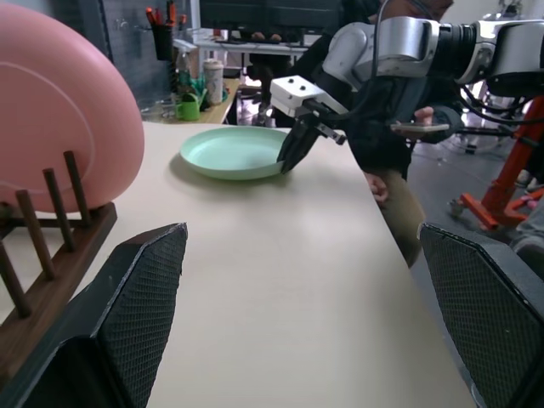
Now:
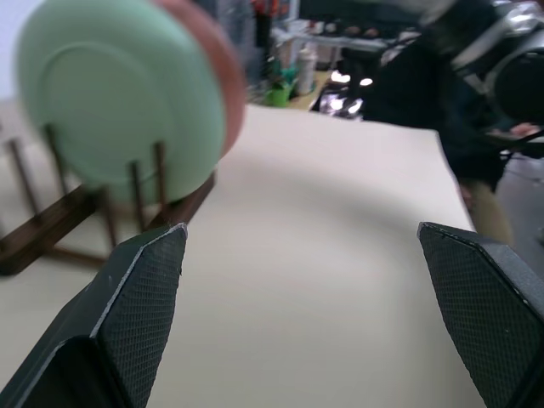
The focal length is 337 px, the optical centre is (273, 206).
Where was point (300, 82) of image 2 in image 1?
[211, 92]
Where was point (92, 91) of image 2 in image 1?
out of view
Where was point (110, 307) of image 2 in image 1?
on the gripper
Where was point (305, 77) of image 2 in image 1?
[215, 87]
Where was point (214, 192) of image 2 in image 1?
[120, 226]
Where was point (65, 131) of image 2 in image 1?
out of view
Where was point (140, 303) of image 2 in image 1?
on the gripper
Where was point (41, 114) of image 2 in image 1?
out of view
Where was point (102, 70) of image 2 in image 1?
out of view
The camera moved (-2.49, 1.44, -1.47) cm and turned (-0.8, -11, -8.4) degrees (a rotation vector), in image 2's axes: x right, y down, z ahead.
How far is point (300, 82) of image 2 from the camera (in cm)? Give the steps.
Match in image 1: (211, 92)
Lens distortion: small
Without the rotation = (211, 92) rotated by (0.8, 11, 8.4) degrees = (293, 85)
Parallax in x = 293 - 300 = -7 px, too small to triangulate
Estimated depth ~ 119.0 cm
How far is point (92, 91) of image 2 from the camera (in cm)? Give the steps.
Match in image 1: out of view, so can't triangulate
Estimated depth ~ 27.5 cm
